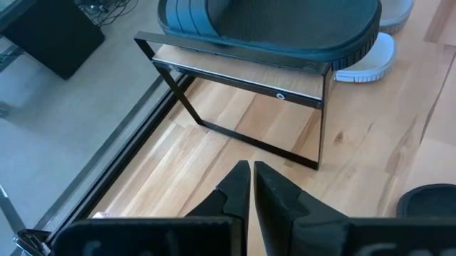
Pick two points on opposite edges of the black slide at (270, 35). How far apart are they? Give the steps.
Actual size ≈ 17.7 cm
Edges: (172, 35), (376, 35)
Size in pixels = 376 − 172 = 204 px
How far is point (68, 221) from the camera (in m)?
0.357
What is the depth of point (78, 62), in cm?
221.0
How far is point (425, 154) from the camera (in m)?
0.269
